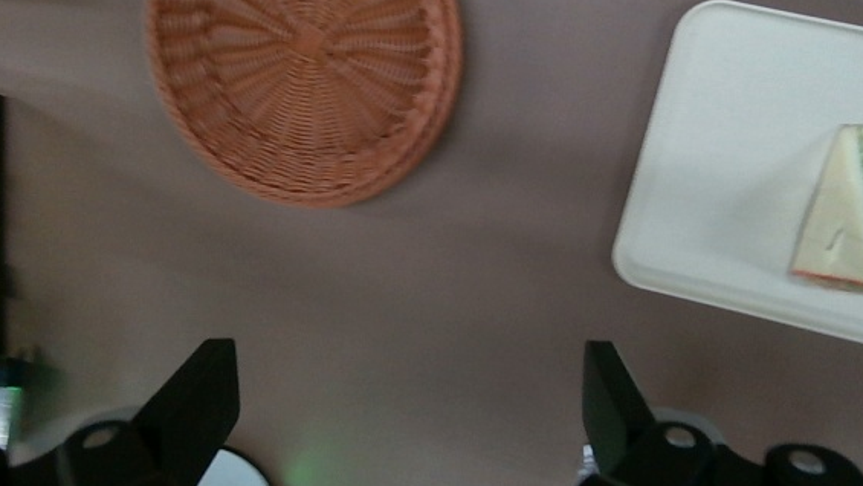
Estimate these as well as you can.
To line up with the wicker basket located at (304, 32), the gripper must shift left.
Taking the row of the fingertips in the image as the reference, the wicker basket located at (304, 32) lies above it.
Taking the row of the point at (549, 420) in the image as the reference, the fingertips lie above it.
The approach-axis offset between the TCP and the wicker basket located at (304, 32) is 41 cm.
